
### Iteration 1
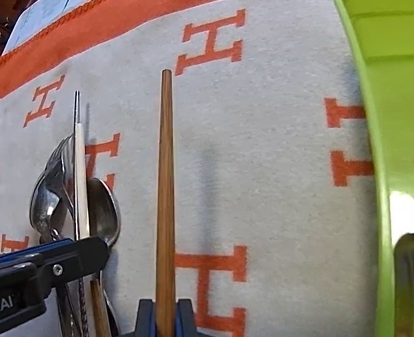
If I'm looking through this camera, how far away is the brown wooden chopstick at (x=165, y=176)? About 134 mm
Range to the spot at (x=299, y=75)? About 157 mm
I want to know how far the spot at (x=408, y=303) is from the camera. About 72 mm

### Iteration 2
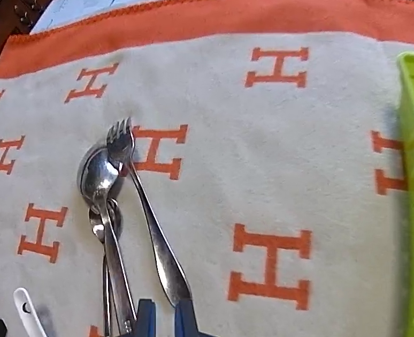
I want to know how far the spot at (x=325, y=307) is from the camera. About 148 mm
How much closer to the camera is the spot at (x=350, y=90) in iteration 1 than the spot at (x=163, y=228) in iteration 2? 50 mm
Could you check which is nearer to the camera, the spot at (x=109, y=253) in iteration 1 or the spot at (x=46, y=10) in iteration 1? The spot at (x=109, y=253) in iteration 1
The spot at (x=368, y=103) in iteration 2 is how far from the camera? About 198 mm
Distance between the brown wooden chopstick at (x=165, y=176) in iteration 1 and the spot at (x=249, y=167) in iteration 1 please About 41 mm
